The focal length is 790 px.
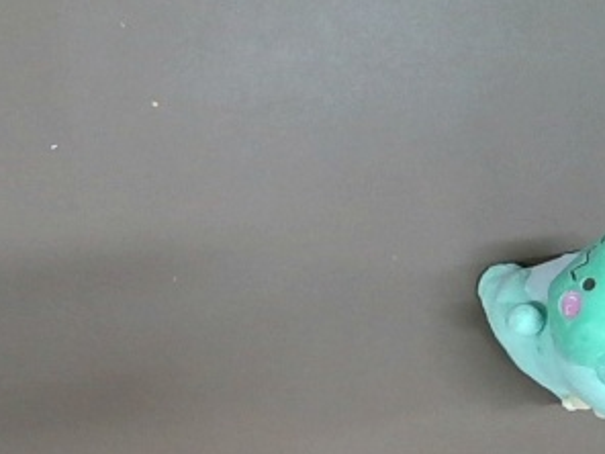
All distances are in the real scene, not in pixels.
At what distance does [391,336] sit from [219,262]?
152mm

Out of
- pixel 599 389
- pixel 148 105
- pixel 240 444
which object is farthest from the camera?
pixel 240 444

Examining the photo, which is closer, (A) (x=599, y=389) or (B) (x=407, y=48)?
(A) (x=599, y=389)

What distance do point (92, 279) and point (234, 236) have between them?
0.12 m

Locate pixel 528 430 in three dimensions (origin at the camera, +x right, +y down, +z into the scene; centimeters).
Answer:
(18.9, 17.2, 66.9)

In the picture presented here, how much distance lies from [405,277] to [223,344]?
0.15 m

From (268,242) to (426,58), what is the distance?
0.592 ft

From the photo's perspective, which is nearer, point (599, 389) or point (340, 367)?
point (599, 389)

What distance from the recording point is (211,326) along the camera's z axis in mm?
629

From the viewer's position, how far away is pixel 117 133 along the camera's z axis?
23.70 inches

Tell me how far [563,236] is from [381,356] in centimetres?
17.1

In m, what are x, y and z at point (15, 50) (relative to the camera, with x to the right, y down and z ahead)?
(-0.213, -0.130, 0.587)

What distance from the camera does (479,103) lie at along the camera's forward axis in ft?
2.06

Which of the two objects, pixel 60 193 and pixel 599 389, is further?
pixel 60 193

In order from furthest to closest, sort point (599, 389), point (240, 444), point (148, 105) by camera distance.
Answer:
point (240, 444) → point (148, 105) → point (599, 389)

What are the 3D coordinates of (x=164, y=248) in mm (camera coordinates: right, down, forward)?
(-109, 17, 617)

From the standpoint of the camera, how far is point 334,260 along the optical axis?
63.3 centimetres

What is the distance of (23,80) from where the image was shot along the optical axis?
590mm

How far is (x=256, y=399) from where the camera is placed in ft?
2.10

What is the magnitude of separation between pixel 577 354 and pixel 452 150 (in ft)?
0.64

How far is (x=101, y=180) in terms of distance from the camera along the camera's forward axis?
605 millimetres

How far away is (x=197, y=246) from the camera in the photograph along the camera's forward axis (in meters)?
0.62

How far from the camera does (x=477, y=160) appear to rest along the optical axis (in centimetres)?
63.5
